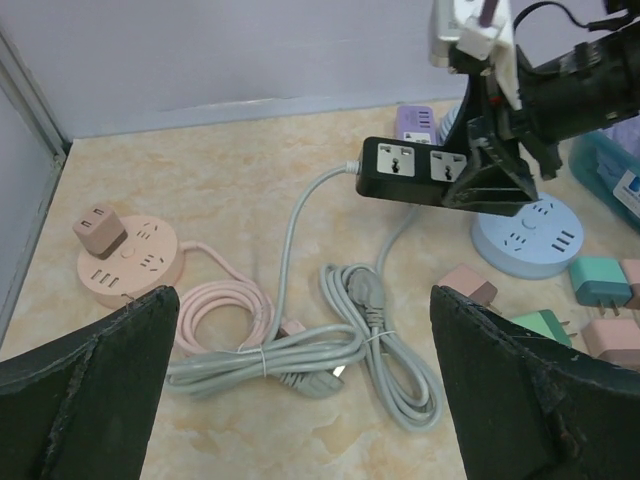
[INFO] tool tip to the pink round socket at pixel [134, 262] along axis: 0.195 metres.
[INFO] gripper advance to level with the blue round socket at pixel [527, 231]: 0.221 metres.
[INFO] the pink cube plug left/right of gripper: Left.
